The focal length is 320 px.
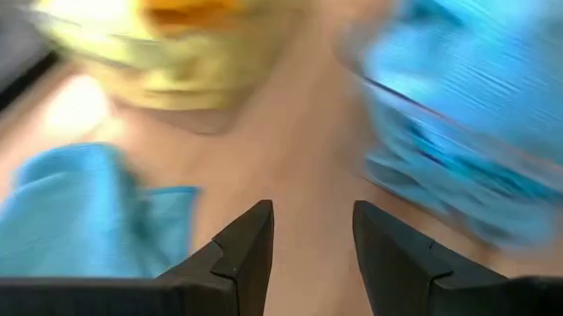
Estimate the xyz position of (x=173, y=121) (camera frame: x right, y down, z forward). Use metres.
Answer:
(-0.092, -0.031, 0.274)

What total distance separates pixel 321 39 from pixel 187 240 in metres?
0.22

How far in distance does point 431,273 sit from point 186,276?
0.153 ft

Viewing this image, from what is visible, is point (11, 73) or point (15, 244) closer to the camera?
point (15, 244)

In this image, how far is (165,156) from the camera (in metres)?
0.26

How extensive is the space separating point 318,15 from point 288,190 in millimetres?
200

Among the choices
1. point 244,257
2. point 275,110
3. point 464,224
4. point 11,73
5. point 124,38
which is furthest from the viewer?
point 11,73

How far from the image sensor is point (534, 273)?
19.5cm

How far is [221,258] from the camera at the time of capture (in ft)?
0.22

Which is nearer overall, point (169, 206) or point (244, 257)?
point (244, 257)

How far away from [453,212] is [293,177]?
114 millimetres

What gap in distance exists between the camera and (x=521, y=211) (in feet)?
0.59

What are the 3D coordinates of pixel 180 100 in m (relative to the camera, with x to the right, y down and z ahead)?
(-0.079, -0.045, 0.250)

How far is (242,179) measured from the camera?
0.796ft

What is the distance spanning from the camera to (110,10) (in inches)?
6.37

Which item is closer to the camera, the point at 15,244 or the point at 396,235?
the point at 396,235

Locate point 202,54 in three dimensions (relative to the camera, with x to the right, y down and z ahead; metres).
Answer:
(-0.052, -0.069, 0.214)

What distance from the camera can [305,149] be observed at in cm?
25.1

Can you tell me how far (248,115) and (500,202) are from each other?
7.52 inches

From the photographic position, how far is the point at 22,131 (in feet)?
0.93

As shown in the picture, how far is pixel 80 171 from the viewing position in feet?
0.78

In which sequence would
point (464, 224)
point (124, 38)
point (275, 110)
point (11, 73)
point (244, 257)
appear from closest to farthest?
1. point (244, 257)
2. point (124, 38)
3. point (464, 224)
4. point (275, 110)
5. point (11, 73)

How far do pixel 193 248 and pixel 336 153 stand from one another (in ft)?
0.41
